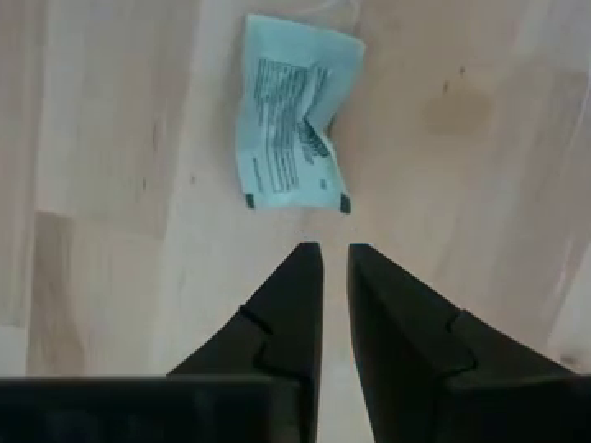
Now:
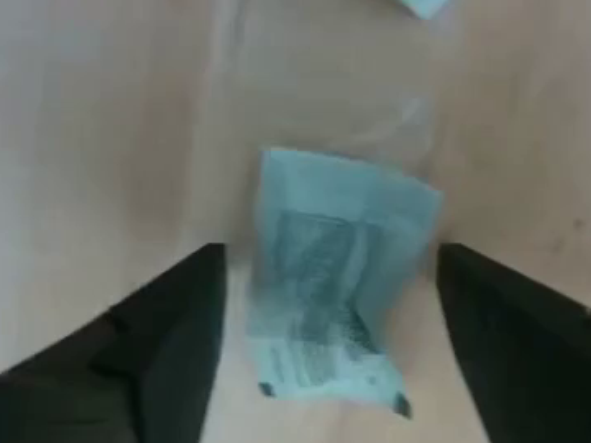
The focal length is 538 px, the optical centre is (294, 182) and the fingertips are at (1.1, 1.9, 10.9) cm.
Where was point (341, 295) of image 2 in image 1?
[299, 114]
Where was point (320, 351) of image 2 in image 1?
[286, 155]
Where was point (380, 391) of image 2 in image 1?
[329, 195]
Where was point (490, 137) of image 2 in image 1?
[397, 8]
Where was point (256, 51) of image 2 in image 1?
out of view
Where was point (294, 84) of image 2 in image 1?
out of view
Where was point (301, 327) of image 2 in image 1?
[272, 138]
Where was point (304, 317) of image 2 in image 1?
[275, 131]
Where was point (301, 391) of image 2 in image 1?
[274, 198]
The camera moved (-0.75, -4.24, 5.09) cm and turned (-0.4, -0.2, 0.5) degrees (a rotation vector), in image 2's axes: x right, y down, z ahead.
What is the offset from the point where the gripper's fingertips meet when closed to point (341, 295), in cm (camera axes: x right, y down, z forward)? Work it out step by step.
Match in image 1: (299, 114)
Lens distortion: small
With the camera's turn undone = (299, 114) rotated by (0.4, 0.2, -0.5) degrees = (300, 110)
Parallax in y = 110 − 295 = -185 px
Pixels from centre = 110 − 182 = -72 px
Depth = (focal length × move down − pixels from centre × move ahead) / parallax = (538 × (-4.24) − (-72) × 5.09) / (-185) = (-2281.12 − (-366.48)) / (-185) = -1914.64 / (-185) = 10.3 cm
Right of the camera = (x − centre x) × depth / focal length = (341 − 294) × 10.3 / 538 = 0.9 cm
Down from the camera = (y − centre y) × depth / focal length = (295 − 182) × 10.3 / 538 = 2.2 cm
From the fingertips = (right, down, depth) − fingertips = (0.9, 2.2, 10.3) − (1.1, 1.9, 10.9) = (-0.2, 0.3, -0.6) cm
Between the fingers? yes
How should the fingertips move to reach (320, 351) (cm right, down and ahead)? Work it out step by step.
Match in image 1: (286, 155)
Lens distortion: small
With the camera's turn undone = (286, 155) rotated by (0.4, 0.2, -0.5) degrees = (288, 151)
Parallax in y = 151 − 351 = -200 px
Pixels from centre = 151 − 182 = -31 px
Depth = (focal length × move down − pixels from centre × move ahead) / parallax = (538 × (-4.24) − (-31) × 5.09) / (-200) = (-2281.12 − (-157.79)) / (-200) = -2123.33 / (-200) = 10.6 cm
Right of the camera = (x − centre x) × depth / focal length = (320 − 294) × 10.6 / 538 = 0.5 cm
Down from the camera = (y − centre y) × depth / focal length = (351 − 182) × 10.6 / 538 = 3.3 cm
From the fingertips = (right, down, depth) − fingertips = (0.5, 3.3, 10.6) − (1.1, 1.9, 10.9) = (-0.6, 1.4, -0.3) cm
Between the fingers? maybe
